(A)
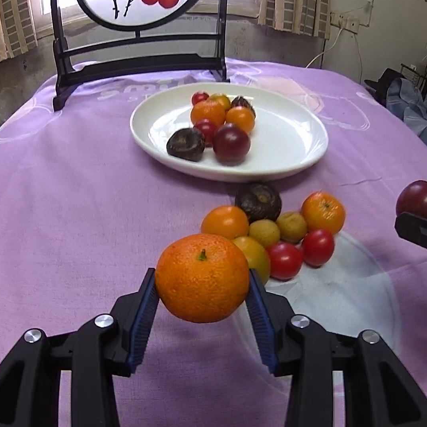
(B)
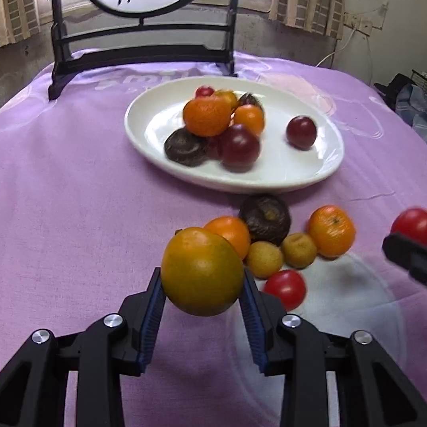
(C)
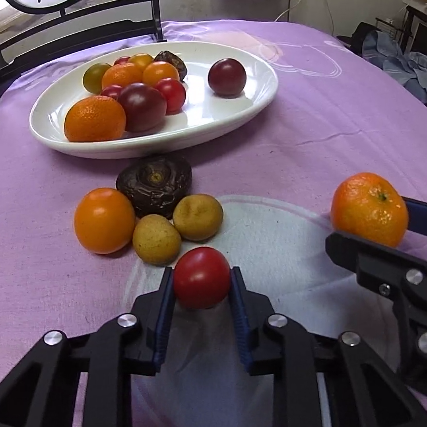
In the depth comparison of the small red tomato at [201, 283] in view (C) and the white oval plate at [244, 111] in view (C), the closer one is the small red tomato.
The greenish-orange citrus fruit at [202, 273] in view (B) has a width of 3.7 cm.
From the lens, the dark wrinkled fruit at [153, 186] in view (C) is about 13.9 cm away.
